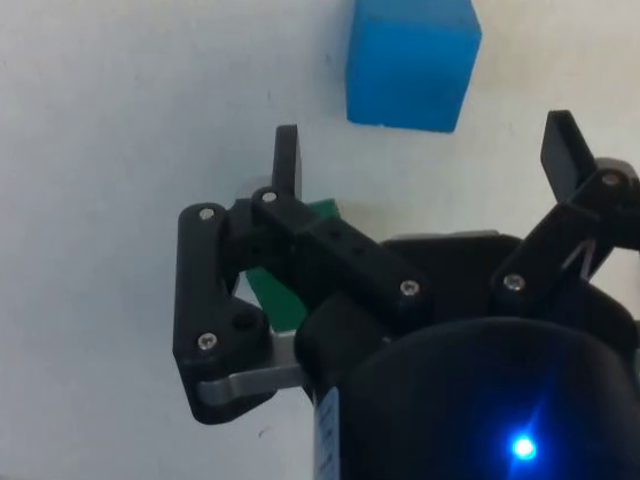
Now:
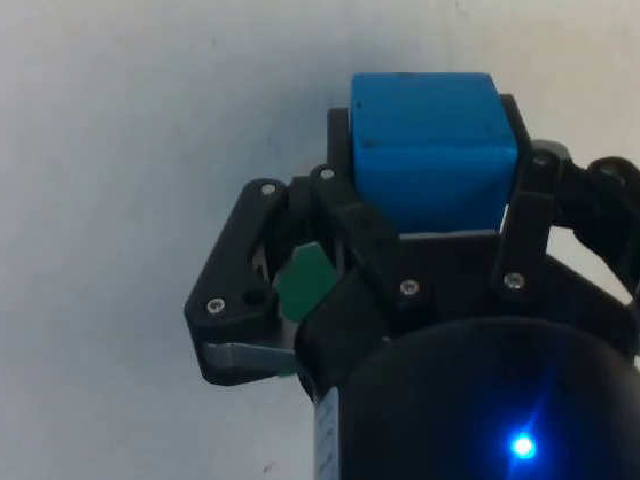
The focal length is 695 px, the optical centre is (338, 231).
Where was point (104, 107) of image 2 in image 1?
[108, 64]
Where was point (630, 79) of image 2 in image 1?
[611, 43]
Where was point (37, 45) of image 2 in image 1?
[44, 2]
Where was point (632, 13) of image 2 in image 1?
out of view
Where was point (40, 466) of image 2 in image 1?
[39, 427]
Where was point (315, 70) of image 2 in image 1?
[311, 30]
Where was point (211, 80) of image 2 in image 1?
[211, 39]
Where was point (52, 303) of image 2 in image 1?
[53, 261]
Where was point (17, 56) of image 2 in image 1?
[25, 13]
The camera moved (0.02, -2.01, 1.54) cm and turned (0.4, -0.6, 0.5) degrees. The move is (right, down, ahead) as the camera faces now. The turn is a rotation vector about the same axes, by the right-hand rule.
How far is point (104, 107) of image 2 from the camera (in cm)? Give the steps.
Same point in image 1: (108, 64)
Lens distortion: small
Corrected for the turn = (108, 64) rotated by (-0.4, 0.6, -0.5) degrees = (115, 72)
Shift in y = 72 - 107 = -35 px
Pixels from centre = 72 - 231 = -159 px
Depth = (focal length · move down - pixels from centre · move ahead) / shift = (695 · (-2.01) - (-159) · 1.54) / (-35) = (-1396.95 - (-244.86)) / (-35) = -1152.09 / (-35) = 32.9 cm
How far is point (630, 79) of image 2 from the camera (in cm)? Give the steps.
Same point in image 1: (611, 43)
Lens distortion: small
Corrected for the turn = (611, 43) rotated by (-0.4, 0.6, -0.5) degrees = (617, 45)
Shift in y = 45 - 79 = -34 px
Pixels from centre = 45 - 231 = -186 px
Depth = (focal length · move down - pixels from centre · move ahead) / shift = (695 · (-2.01) - (-186) · 1.54) / (-34) = (-1396.95 - (-286.44)) / (-34) = -1110.51 / (-34) = 32.7 cm
